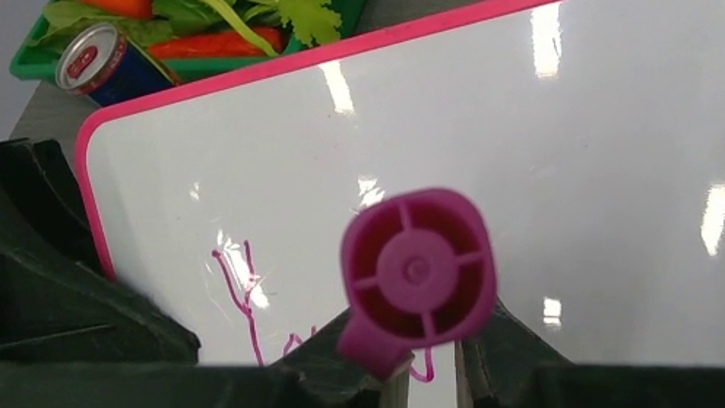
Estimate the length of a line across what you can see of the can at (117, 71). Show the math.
Real size ≈ 4.2 cm
Opposite edges: (95, 99), (137, 47)
Size in pixels = sqrt((137 - 95)^2 + (99 - 47)^2) = 67 px
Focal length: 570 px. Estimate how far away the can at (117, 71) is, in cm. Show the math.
Depth = focal length * real size / size in pixels = 570 * 4.2 / 67 = 35.7 cm
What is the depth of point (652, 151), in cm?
16.8
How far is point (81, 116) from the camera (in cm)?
58.3
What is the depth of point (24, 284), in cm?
23.0
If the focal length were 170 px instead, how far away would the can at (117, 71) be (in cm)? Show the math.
Depth = focal length * real size / size in pixels = 170 * 4.2 / 67 = 10.7 cm
